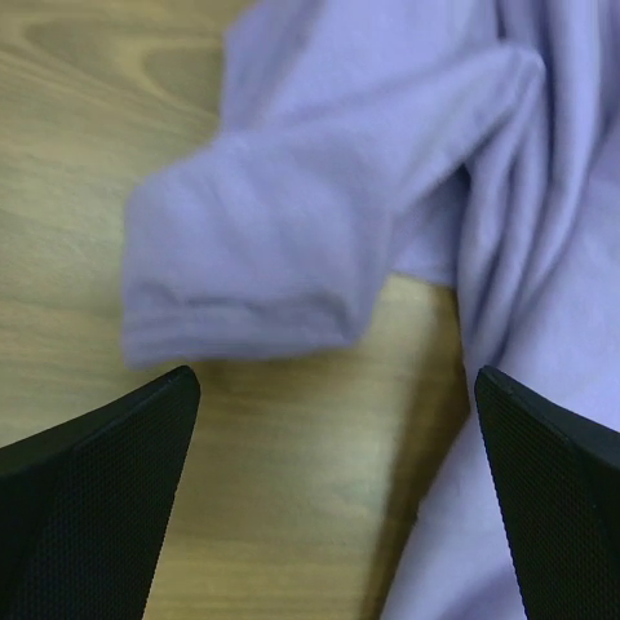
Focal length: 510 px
**Question:** lateral offset of the cloth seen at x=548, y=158 from the end effector's fingertips.
A) left by 0.074 m B) right by 0.074 m
**Answer:** B

